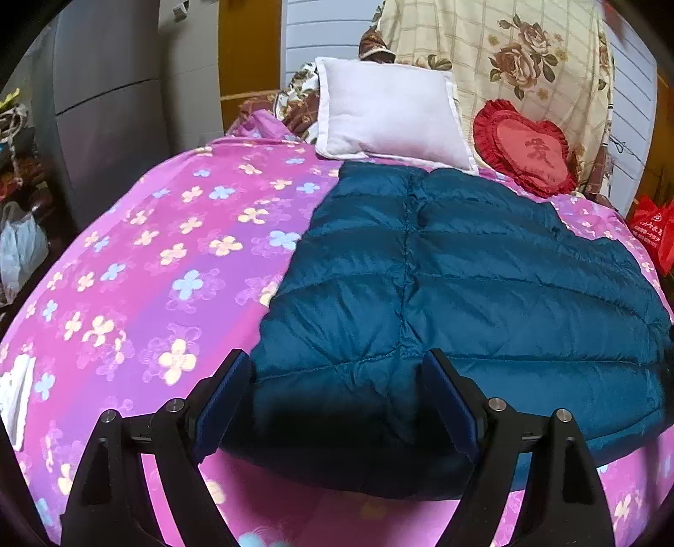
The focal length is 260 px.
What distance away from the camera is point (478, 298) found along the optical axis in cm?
14.0

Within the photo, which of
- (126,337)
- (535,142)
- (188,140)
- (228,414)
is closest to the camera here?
(228,414)

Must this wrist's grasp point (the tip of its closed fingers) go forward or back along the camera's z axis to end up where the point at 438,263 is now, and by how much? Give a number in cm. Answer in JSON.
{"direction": "forward", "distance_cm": 3.2}

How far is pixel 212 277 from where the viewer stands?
9.74 inches

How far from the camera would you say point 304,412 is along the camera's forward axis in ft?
0.367

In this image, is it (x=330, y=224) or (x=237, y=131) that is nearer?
(x=330, y=224)

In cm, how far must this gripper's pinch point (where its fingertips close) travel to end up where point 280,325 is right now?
3.4

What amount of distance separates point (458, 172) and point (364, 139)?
13.50 inches

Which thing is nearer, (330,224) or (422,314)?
(422,314)

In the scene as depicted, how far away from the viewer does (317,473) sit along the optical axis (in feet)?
0.350

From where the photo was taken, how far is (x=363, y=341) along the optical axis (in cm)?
13.0

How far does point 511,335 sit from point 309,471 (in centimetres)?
13.6

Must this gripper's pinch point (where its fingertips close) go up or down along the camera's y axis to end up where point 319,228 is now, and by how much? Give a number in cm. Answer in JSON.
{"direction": "up", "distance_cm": 7.7}

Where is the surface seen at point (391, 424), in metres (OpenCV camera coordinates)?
(0.026, 0.067, 0.107)

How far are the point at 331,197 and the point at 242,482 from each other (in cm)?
24.2

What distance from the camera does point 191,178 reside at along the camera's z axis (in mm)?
403

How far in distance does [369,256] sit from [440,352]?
8.1cm

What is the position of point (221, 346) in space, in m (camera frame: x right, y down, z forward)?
(-0.093, 0.052, 0.191)

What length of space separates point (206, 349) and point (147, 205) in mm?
347

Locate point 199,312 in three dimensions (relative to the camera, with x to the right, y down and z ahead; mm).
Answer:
(-127, 28, 214)

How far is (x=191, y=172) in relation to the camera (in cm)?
41.6

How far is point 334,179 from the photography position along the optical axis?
431 mm

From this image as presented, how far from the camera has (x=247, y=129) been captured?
61.9 centimetres

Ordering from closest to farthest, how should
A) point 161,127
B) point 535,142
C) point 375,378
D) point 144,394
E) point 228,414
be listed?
1. point 228,414
2. point 375,378
3. point 144,394
4. point 535,142
5. point 161,127

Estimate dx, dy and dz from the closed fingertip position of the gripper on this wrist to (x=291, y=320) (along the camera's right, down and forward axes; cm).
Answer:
(-2.4, -1.4, 0.7)

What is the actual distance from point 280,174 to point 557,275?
0.449 meters

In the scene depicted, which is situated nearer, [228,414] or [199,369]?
[228,414]
